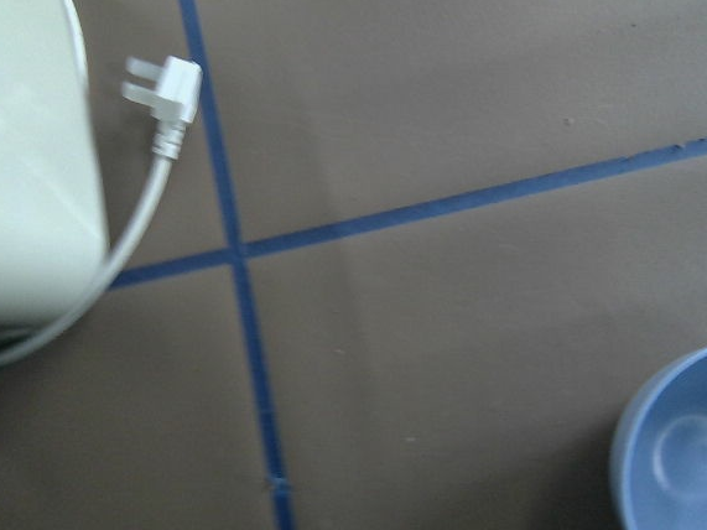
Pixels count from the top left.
The spot at pixel (633, 342) lies at roughly 318 mm from the camera.
The camera sees the spot at pixel (373, 301) at a depth of 325 mm.
The distance from the camera to the spot at pixel (363, 99) comes out to 340 mm.
Relative to the camera, the spot at pixel (171, 497) sits at a depth of 314 mm.
In camera coordinates, the spot at pixel (155, 299) has a depth of 328 mm.
The spot at pixel (429, 121) lies at roughly 337 mm from the camera.
The spot at pixel (313, 313) has a depth from the camera of 325 mm.
